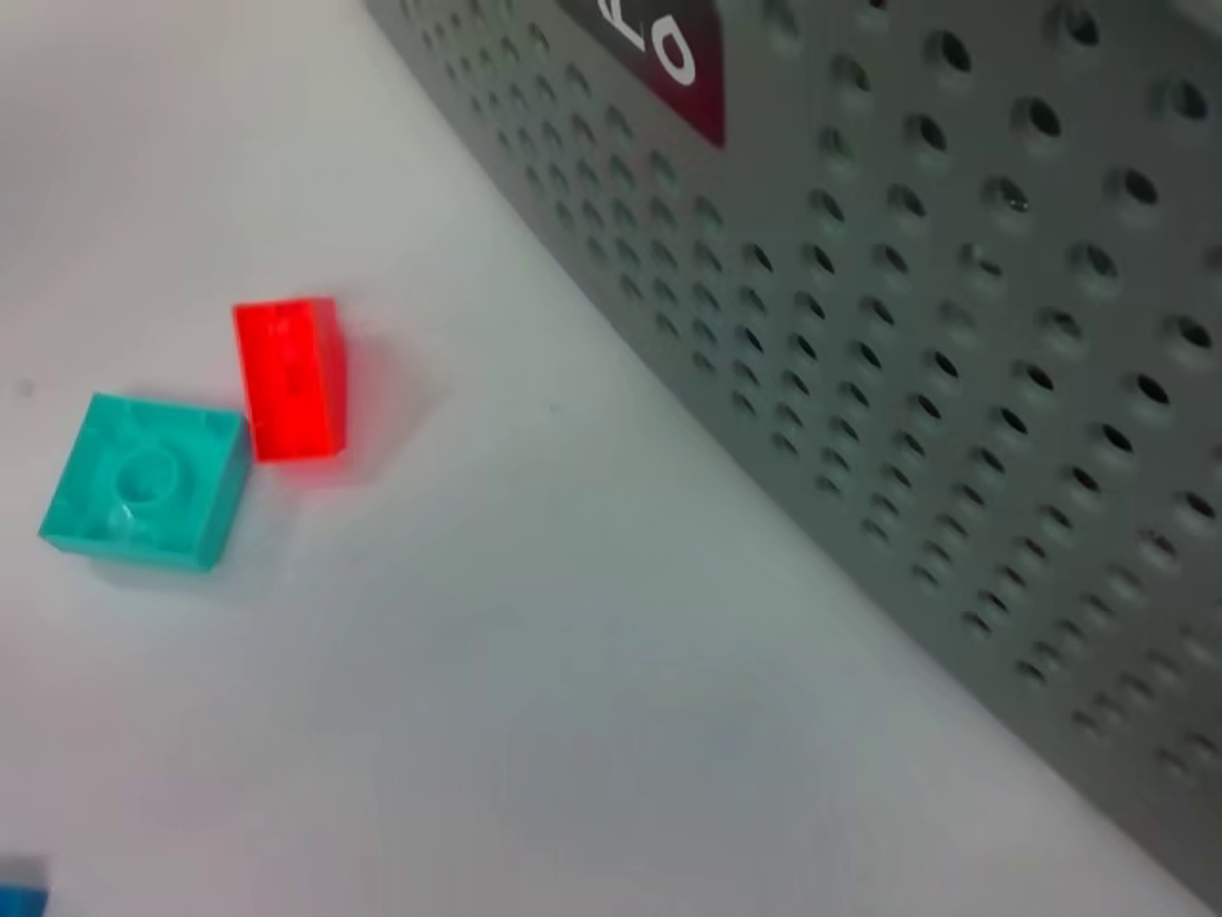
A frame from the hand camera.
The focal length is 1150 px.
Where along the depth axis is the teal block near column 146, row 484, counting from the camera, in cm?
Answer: 22.5 cm, roughly.
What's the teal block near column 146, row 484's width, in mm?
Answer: That'd be about 33 mm.
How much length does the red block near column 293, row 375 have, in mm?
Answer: 31 mm or so.
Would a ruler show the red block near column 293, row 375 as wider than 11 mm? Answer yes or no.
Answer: Yes.
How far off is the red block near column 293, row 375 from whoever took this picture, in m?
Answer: I'd say 0.226 m.
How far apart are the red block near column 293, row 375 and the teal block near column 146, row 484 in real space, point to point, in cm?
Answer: Estimated: 3.5 cm.
